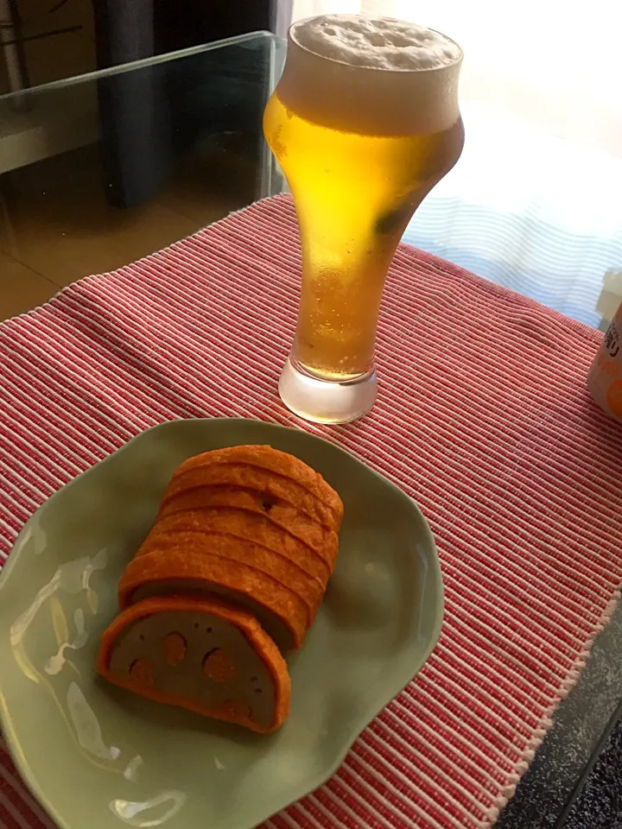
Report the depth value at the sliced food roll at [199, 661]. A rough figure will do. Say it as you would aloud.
forty-six centimetres
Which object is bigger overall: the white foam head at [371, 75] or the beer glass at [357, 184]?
the beer glass
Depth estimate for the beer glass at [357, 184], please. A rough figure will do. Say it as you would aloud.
fifty-three centimetres
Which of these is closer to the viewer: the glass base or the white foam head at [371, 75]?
the white foam head
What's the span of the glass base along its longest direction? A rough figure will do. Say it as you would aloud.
five centimetres
